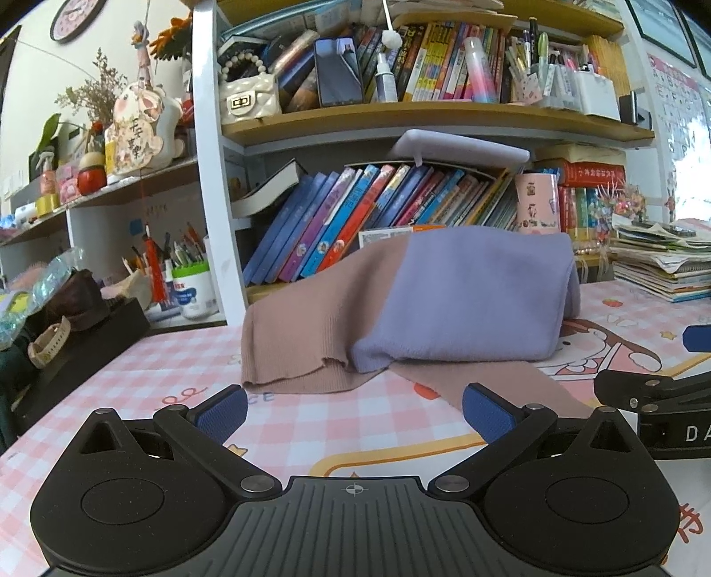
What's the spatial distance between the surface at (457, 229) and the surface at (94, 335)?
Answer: 54.3 centimetres
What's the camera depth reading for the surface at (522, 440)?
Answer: 7.2 centimetres
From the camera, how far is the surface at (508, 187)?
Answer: 55.6 centimetres
